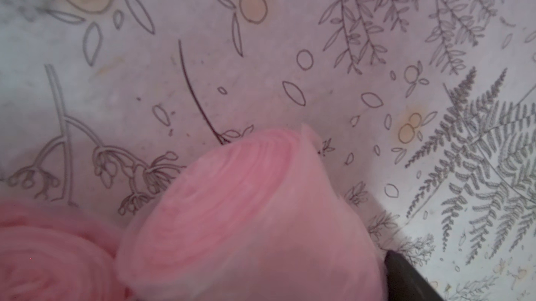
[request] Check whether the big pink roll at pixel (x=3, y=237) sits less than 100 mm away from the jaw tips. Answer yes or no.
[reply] yes
